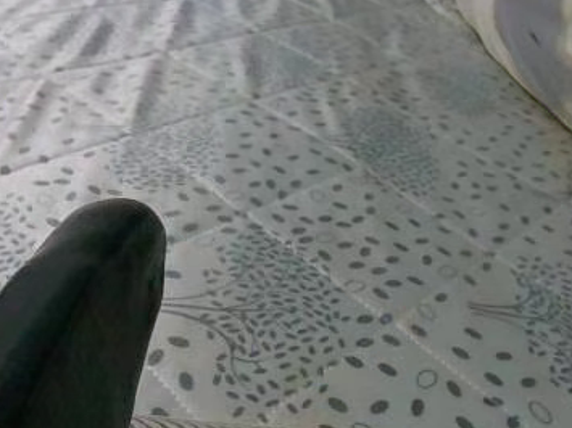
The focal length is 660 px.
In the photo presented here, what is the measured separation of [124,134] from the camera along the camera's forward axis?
0.407 m

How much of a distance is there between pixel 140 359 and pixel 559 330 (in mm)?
271

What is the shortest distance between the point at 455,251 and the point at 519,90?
0.262 meters

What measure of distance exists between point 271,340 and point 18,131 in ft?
0.704

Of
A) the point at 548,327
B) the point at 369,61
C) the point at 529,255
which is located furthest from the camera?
the point at 369,61

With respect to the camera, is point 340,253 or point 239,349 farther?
point 340,253

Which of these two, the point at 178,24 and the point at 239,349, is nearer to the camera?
the point at 239,349

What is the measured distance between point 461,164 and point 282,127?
0.406 ft

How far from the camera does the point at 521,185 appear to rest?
16.77 inches

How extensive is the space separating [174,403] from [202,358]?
0.023m

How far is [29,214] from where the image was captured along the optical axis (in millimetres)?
335

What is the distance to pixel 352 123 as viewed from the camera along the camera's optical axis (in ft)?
1.509

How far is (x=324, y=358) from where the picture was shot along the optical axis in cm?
28.0

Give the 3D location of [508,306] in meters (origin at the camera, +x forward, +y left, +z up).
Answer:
(0.323, -0.112, -0.047)

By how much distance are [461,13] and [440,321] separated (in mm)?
483

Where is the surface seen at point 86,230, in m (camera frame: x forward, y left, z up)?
(0.087, 0.026, -0.002)

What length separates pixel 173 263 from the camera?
0.317 metres

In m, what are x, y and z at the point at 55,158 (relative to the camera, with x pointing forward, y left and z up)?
(0.377, 0.129, 0.032)

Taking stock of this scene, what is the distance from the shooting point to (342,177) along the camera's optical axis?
0.399 metres

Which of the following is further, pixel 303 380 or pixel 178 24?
pixel 178 24

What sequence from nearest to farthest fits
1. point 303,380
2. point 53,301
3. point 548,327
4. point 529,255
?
1. point 53,301
2. point 303,380
3. point 548,327
4. point 529,255

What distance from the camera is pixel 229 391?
262mm

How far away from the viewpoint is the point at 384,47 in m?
0.592
